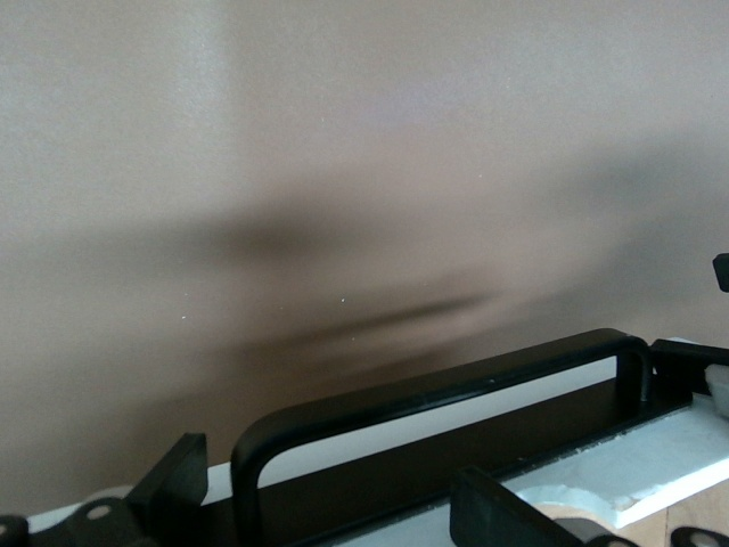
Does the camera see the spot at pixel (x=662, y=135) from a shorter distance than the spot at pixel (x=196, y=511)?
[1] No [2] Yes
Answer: 1
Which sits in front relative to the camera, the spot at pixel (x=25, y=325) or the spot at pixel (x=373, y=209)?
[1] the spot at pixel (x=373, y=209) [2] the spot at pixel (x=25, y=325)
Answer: 2
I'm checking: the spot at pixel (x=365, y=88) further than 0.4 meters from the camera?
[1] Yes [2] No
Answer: 2
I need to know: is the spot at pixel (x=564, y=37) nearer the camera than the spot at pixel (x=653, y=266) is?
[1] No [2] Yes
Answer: 2
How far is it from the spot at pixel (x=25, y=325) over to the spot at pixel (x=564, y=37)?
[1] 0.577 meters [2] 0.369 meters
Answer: 2
